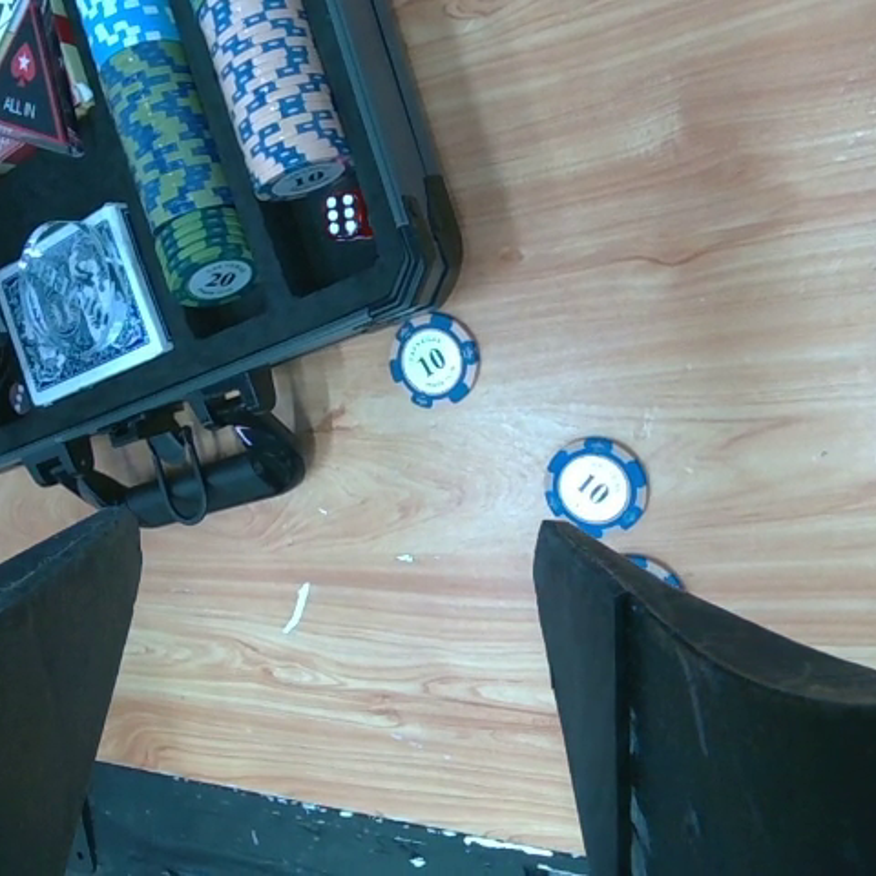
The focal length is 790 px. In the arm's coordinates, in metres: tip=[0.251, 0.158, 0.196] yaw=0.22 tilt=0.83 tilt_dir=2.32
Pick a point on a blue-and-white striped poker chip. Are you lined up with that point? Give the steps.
Blue-and-white striped poker chip: pixel (595, 475)
Where the gripper would land if it went straight down: (578, 401)
Offset right in the picture ≈ 0.008 m
Offset up in the picture ≈ -0.028 m
Picture right, in the arm's axes = (cos(yaw), sin(yaw)) = (cos(0.22), sin(0.22)) = (0.976, 0.218)
Picture up, in the arm's axes = (-sin(yaw), cos(yaw)) = (-0.218, 0.976)
Move = offset right × picture right + offset up × picture up = 0.008 × (0.976, 0.218) + (-0.028) × (-0.218, 0.976) = (0.014, -0.026) m
Target = tip + move = (0.251, 0.158) + (0.014, -0.026) = (0.265, 0.132) m
Distance to move = √(0.014² + (-0.026)²) = 0.030 m
Lined up (within 0.02 m)? 0.030 ≥ 0.02, so no
